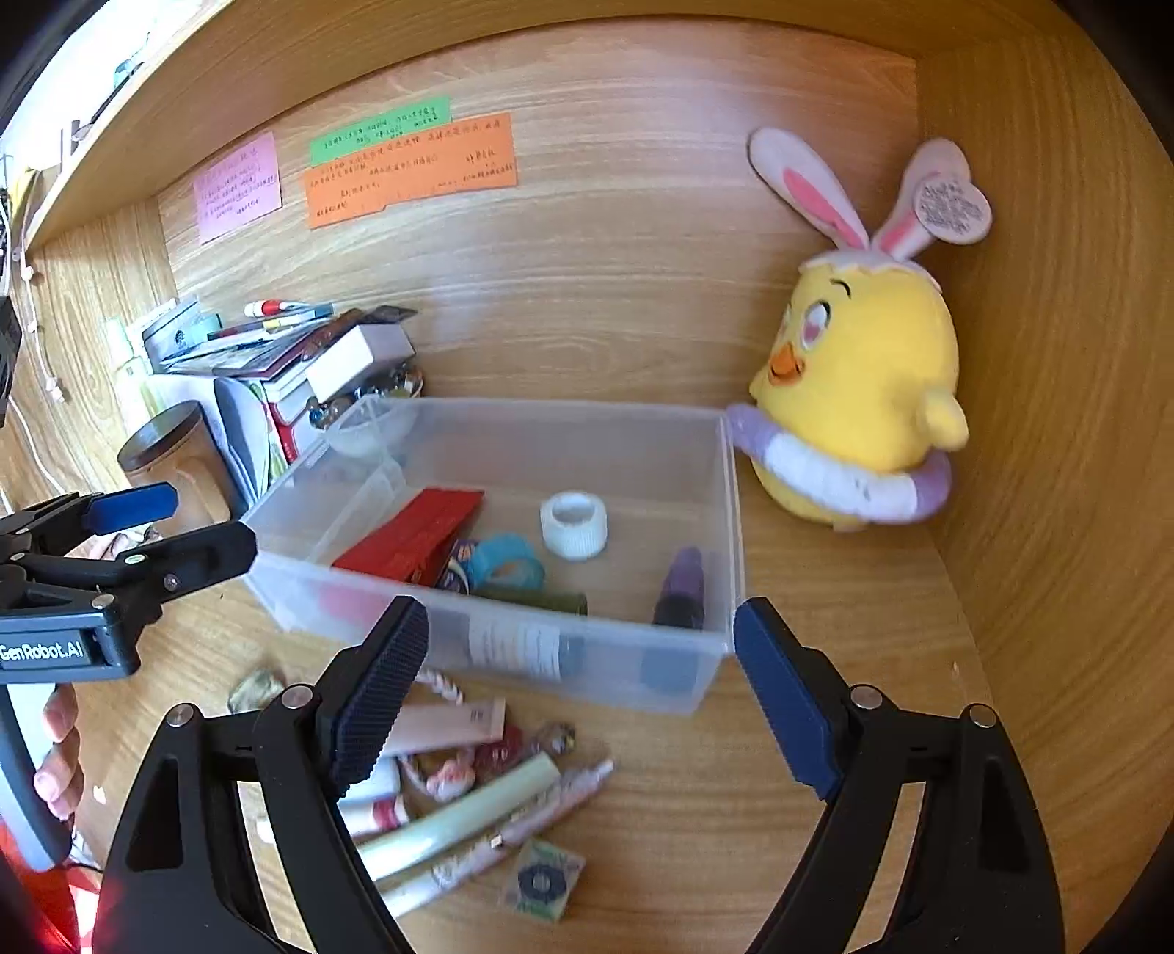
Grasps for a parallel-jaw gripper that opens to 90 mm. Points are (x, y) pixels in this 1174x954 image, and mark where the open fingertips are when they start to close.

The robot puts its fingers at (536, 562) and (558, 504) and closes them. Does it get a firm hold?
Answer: No

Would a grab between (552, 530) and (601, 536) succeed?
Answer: No

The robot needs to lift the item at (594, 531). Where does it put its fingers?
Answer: [[527, 542], [624, 532]]

